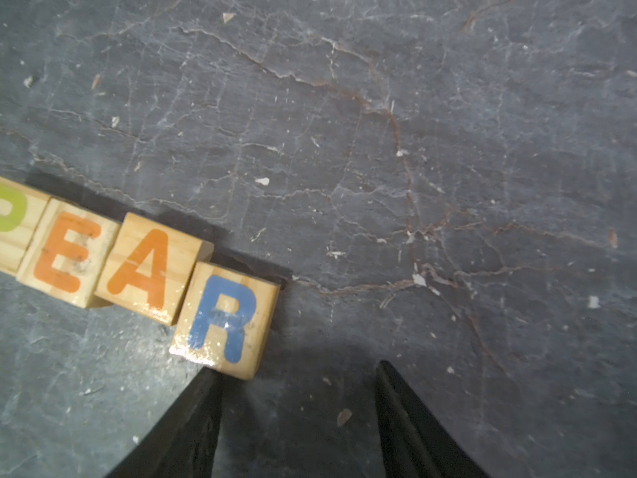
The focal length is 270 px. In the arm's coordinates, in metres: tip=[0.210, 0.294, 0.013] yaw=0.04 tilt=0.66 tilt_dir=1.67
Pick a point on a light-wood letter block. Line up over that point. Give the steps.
Light-wood letter block: at (155, 254)
Where the gripper would land: (300, 380)
Error right in the picture ~ -0.050 m
Error up in the picture ~ 0.041 m
Picture right, in the arm's axes = (cos(yaw), sin(yaw)) = (cos(0.04), sin(0.04)) = (0.999, 0.040)
Picture up, in the arm's axes = (-sin(yaw), cos(yaw)) = (-0.040, 0.999)
Move = error right * picture right + error up * picture up = -0.050 * (0.999, 0.040) + 0.041 * (-0.040, 0.999) = (-0.052, 0.039) m
Goal = tip + move = (0.210, 0.294) + (-0.052, 0.039) = (0.158, 0.333) m
Length of the move = sqrt((-0.052)**2 + 0.039**2) = 0.065 m
Already lined up (within 0.02 m)? 0.065 >= 0.02, so no
